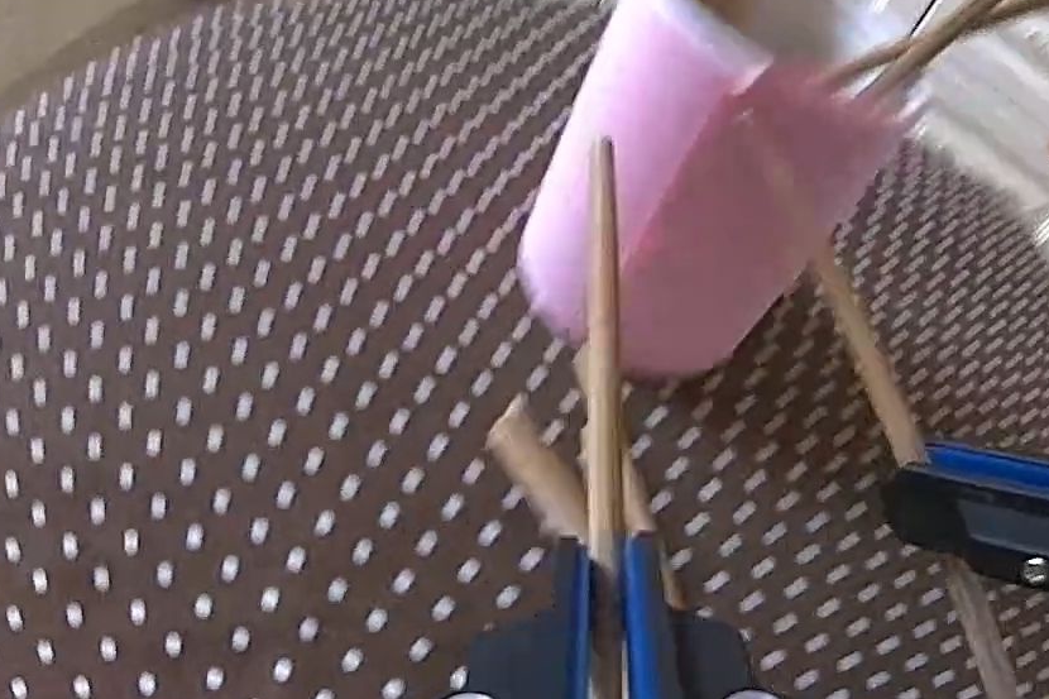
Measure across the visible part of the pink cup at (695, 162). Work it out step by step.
Actual size ≈ 6.7 cm
Edge pixels: (573, 110), (838, 223)
Size in the image = √((838 − 573)² + (223 − 110)²) = 288 px
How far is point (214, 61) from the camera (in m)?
0.238
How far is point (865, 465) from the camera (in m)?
0.231
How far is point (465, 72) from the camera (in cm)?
27.4
